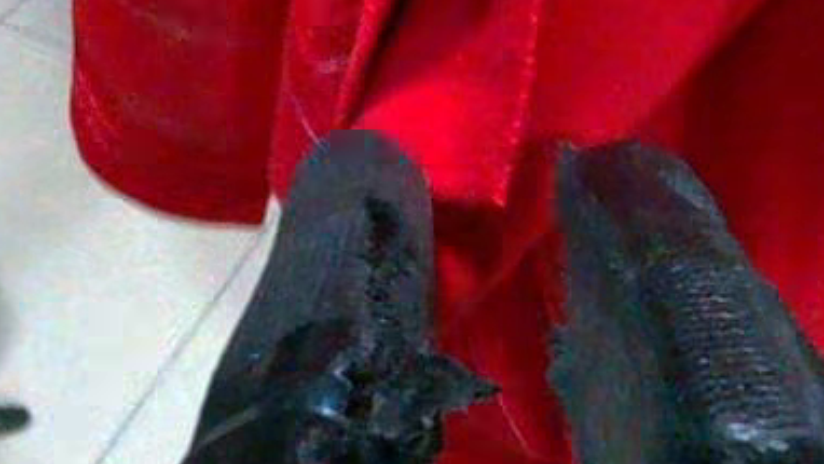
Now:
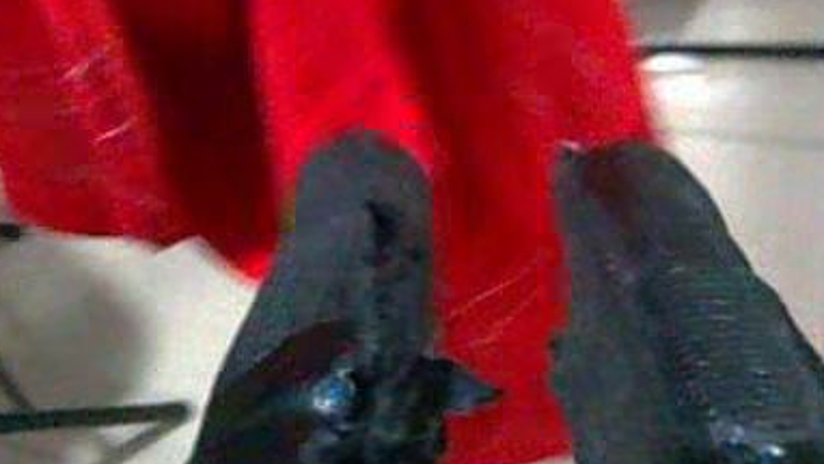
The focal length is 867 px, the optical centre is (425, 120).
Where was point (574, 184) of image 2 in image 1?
on the gripper
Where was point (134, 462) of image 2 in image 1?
out of view
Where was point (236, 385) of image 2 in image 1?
on the gripper
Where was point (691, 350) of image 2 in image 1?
on the gripper
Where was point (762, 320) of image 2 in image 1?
on the gripper
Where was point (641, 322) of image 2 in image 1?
on the gripper
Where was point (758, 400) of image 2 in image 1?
on the gripper
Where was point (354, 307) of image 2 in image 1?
on the gripper
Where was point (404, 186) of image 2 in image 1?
on the gripper
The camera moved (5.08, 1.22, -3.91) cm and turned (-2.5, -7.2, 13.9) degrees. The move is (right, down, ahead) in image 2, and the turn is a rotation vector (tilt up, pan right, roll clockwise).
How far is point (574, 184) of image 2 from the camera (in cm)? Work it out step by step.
Same point in image 1: it moves with the camera, so can't triangulate
Depth by eye ≈ 8.6 cm
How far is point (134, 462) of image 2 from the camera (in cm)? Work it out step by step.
Same point in image 1: out of view, so can't triangulate
Depth by eye ≈ 91.6 cm
